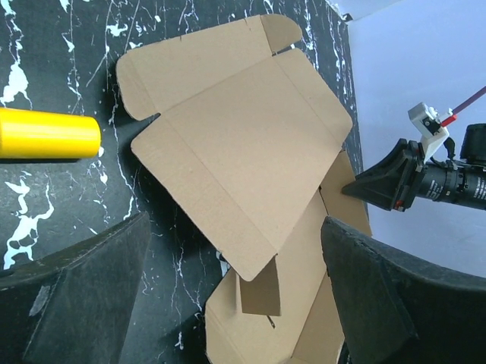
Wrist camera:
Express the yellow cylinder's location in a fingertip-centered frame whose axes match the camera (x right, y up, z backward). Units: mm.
(-123, 49, -29)
